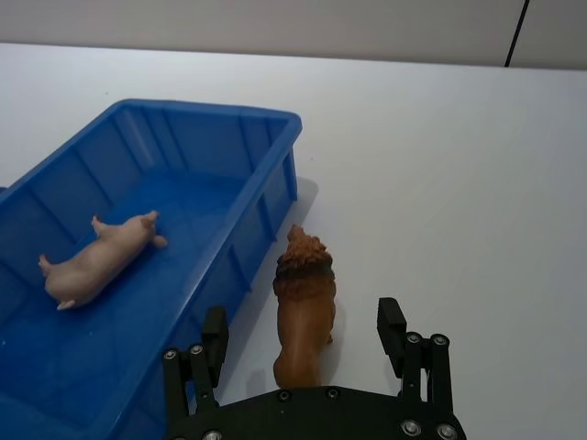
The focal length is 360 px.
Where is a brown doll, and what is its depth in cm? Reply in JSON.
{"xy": [304, 315], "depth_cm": 18.0}
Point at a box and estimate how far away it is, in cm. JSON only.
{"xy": [276, 166], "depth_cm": 23.8}
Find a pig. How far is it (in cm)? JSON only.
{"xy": [96, 256], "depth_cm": 25.0}
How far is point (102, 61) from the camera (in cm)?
55.3
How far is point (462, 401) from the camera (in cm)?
19.4
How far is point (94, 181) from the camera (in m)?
0.298
